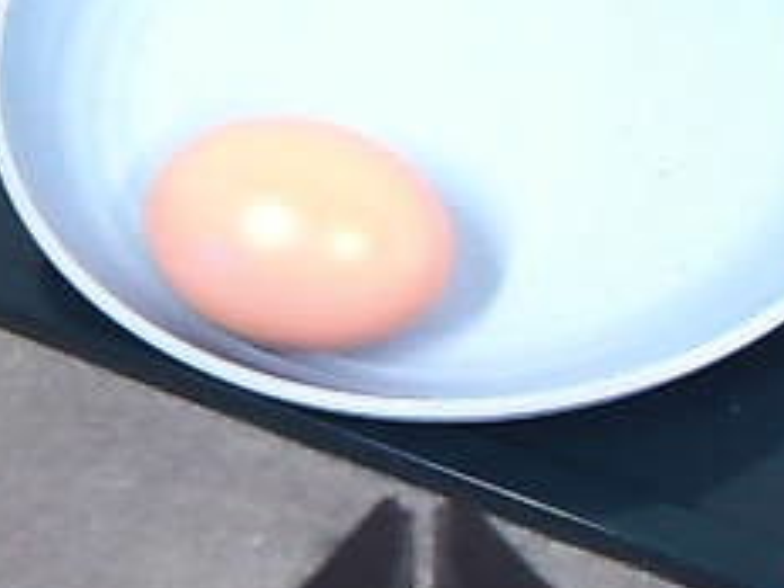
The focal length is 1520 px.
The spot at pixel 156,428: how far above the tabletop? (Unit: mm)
0
